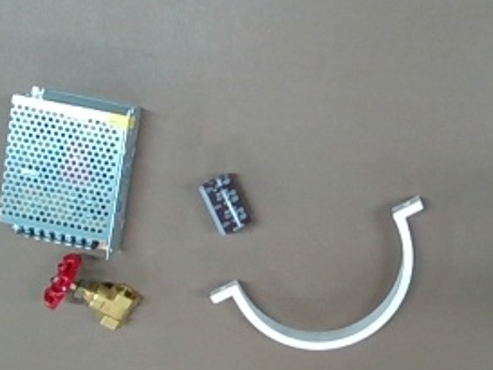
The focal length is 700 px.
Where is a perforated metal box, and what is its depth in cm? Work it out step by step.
Location: (71, 143)
Opposite edges: (55, 242), (77, 95)
Size in pixels = sqrt((77 - 55)^2 + (242 - 95)^2) = 149 px
Actual size: about 12.6 cm
Depth = focal length * actual size / size in pixels = 700 * 12.6 / 149 = 59.2 cm
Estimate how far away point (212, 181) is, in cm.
59.3
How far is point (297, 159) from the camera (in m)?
0.607
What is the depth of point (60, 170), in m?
0.584
